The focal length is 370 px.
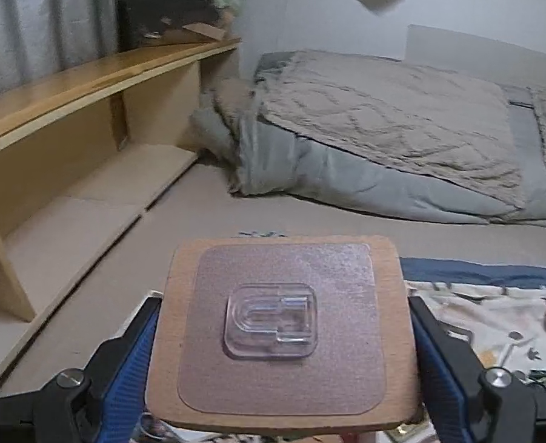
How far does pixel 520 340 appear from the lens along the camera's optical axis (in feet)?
1.523

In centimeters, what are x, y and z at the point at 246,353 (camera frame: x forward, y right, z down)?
(9.4, -0.7, 3.5)

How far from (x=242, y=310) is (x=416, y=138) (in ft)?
2.721

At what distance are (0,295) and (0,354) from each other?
0.091 meters

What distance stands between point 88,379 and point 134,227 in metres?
0.691

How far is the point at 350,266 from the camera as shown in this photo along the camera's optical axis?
10.9cm

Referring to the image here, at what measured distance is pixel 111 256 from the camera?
0.641 metres

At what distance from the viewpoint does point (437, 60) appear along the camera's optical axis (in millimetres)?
1031

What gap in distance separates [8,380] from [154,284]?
291mm

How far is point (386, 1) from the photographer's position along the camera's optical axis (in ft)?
3.220

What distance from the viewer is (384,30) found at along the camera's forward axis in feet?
3.391

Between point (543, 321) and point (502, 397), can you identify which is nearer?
point (502, 397)

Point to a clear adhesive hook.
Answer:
[270,322]

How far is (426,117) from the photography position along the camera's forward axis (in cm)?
85.5

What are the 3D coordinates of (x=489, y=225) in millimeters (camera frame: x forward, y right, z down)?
(796, 525, 14)

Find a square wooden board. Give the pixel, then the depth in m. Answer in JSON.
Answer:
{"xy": [284, 406], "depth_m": 0.085}

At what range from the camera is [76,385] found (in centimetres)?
7.0

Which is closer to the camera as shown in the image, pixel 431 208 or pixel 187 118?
pixel 431 208

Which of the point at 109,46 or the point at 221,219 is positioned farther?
the point at 109,46
